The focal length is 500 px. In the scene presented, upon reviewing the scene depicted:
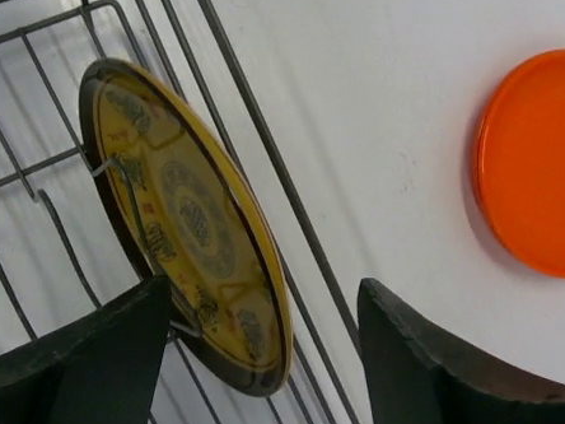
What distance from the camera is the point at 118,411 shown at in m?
0.099

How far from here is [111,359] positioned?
0.315ft

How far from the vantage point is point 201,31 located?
0.279 m

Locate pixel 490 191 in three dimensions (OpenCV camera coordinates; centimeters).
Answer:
(13.6, -1.3, 32.7)

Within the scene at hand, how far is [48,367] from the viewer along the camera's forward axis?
0.079 metres

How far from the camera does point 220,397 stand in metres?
0.290

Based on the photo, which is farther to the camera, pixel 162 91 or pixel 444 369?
pixel 162 91

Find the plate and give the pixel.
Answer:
[187, 222]

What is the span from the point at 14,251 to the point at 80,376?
0.205 meters

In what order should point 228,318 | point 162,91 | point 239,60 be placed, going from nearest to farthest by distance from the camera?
point 162,91 < point 228,318 < point 239,60

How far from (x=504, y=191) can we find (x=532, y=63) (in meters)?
0.085

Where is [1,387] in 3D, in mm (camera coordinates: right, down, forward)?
(-38, 24, 66)

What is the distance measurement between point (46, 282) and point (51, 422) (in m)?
0.212

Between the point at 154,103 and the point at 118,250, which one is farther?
the point at 118,250

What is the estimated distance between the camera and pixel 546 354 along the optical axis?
0.355 m

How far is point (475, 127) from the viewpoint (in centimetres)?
33.1

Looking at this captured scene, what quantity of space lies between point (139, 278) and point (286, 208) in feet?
0.305

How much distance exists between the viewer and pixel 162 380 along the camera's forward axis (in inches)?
11.04
